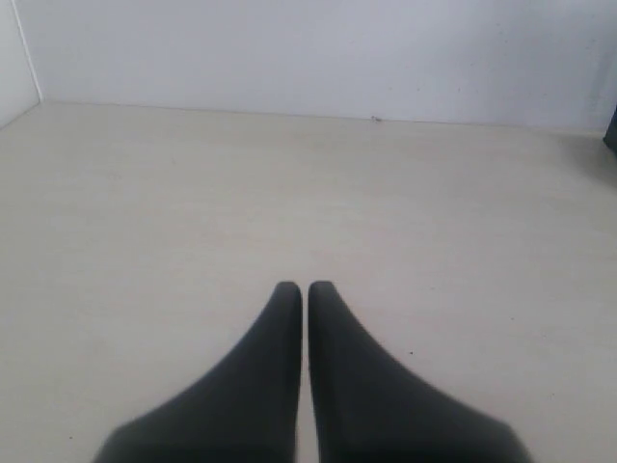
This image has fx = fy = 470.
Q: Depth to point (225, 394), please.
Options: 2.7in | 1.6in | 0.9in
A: 2.7in
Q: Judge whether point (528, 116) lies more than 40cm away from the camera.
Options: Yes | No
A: Yes
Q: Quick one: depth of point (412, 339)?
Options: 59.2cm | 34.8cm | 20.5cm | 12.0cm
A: 34.8cm
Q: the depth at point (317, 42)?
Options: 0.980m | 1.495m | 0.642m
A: 0.642m
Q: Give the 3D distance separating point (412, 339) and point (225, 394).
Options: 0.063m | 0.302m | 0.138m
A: 0.302m
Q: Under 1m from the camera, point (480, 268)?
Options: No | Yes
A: Yes
